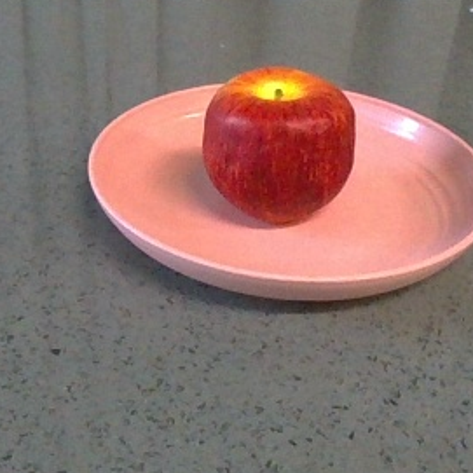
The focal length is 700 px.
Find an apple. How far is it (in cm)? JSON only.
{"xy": [281, 123], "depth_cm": 29.8}
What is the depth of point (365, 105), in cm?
41.2
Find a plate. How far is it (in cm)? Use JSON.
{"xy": [416, 201], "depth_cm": 35.1}
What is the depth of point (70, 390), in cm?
25.0
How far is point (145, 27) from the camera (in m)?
0.624
